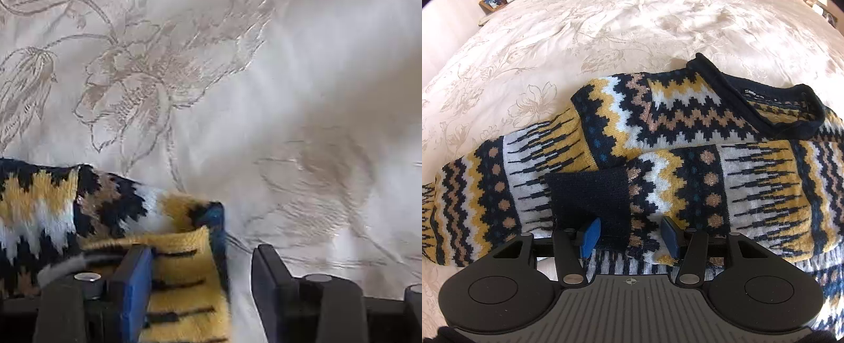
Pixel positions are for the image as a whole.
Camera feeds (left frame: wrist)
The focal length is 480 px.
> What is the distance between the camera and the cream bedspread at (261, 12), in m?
approximately 0.190 metres
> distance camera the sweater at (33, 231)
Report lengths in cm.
approximately 18.5 centimetres
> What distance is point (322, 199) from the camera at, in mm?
approximately 163 millimetres
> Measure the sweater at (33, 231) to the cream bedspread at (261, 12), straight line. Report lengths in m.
approximately 0.128 metres
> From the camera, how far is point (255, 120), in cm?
approximately 17.6 centimetres
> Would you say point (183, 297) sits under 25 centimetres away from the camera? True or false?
true
